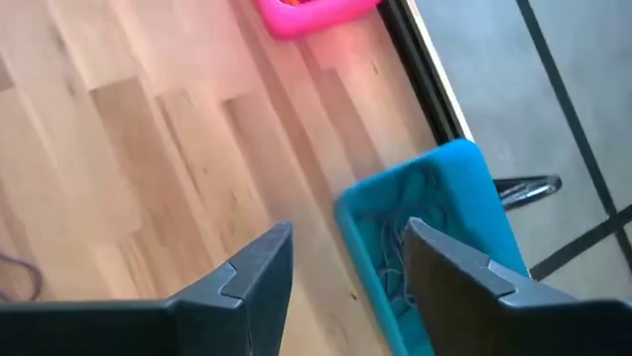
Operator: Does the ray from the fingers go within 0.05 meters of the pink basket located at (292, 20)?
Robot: no
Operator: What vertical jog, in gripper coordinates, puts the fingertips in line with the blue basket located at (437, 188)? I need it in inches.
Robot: down 2.6
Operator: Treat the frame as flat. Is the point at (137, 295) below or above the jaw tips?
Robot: below
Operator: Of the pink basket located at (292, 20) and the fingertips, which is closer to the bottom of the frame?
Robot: the fingertips
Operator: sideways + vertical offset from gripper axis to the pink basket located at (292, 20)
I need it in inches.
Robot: left 1.3 / up 3.3
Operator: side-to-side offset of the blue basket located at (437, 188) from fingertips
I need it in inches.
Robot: right 4.1
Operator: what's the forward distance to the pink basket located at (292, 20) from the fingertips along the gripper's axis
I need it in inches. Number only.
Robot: 7.2
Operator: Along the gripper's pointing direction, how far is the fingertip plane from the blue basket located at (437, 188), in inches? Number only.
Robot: 7.9
